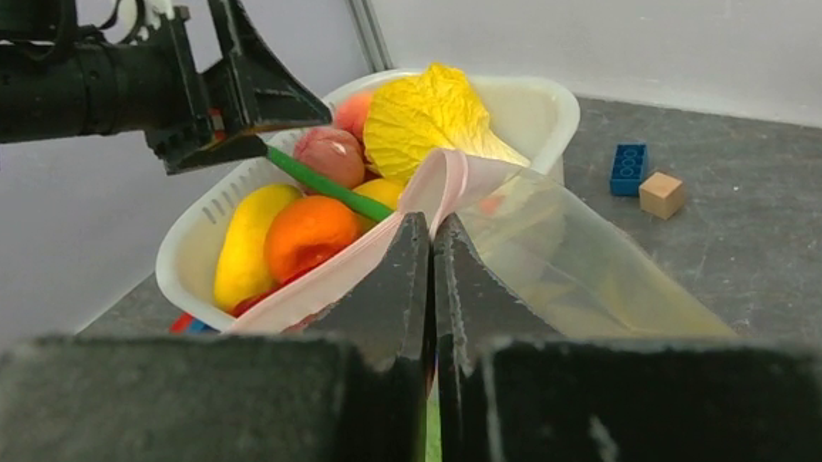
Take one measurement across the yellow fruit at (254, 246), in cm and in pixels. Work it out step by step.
Real size ≈ 11.0 cm
Edge pixels: (238, 303), (272, 185)
Size in pixels = √((272 − 238)² + (303 − 185)²) = 123 px
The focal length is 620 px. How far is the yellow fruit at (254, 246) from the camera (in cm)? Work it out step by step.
Distance = focal length × real size / size in pixels = 620 × 11.0 / 123 = 55.4 cm
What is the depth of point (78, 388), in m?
0.032
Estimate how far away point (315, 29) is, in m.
0.956
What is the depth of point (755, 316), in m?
0.485
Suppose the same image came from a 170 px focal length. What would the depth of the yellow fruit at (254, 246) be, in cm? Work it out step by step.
Distance = focal length × real size / size in pixels = 170 × 11.0 / 123 = 15.2 cm
